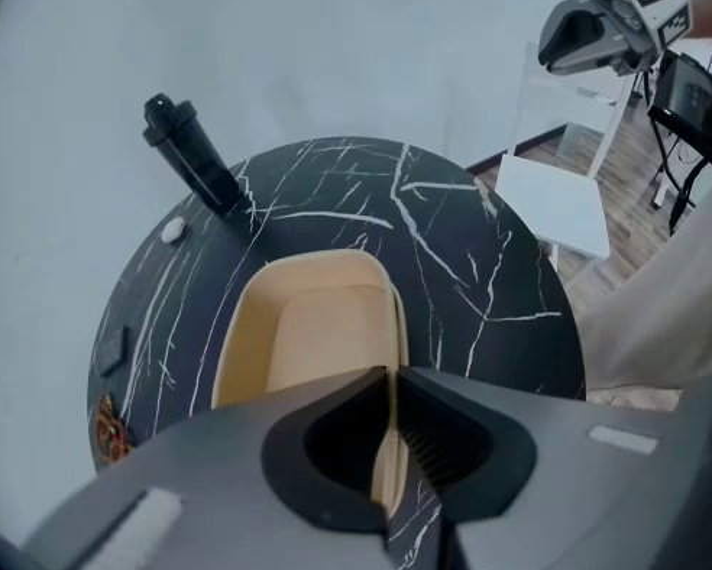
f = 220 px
what depth is the round black marble desk @ (484, 268) at Answer: Close to 19.1 centimeters.
How much distance separates the camera from the black bottle? Answer: 28.6 centimeters.
Find the depth of the point at (576, 287). Answer: The depth is 76.3 centimeters.
The point at (359, 271) — depth? Answer: 15.5 centimeters or so.
